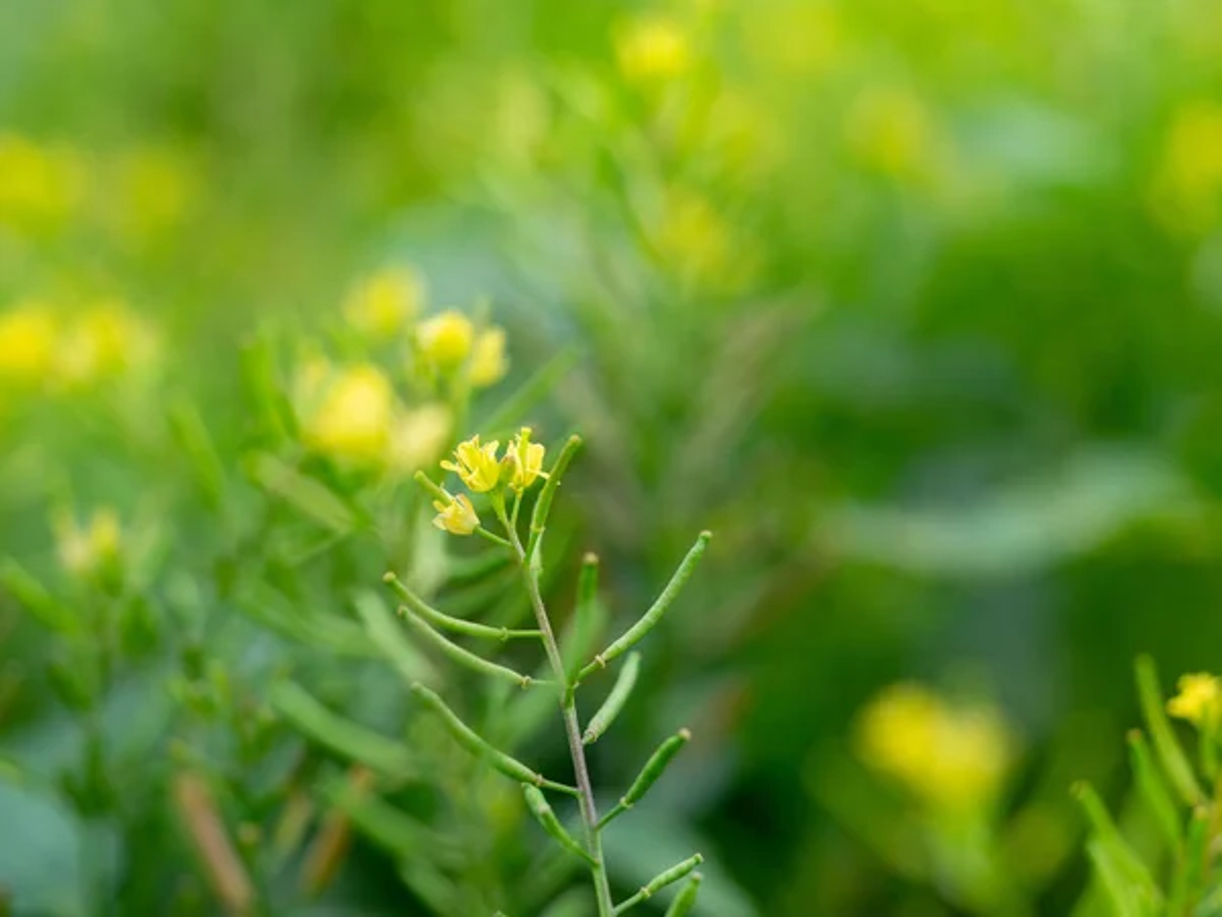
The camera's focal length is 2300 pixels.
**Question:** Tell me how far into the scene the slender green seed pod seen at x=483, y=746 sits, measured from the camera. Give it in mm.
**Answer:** 335 mm

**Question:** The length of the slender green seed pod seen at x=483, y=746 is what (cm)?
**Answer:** 2.8 cm

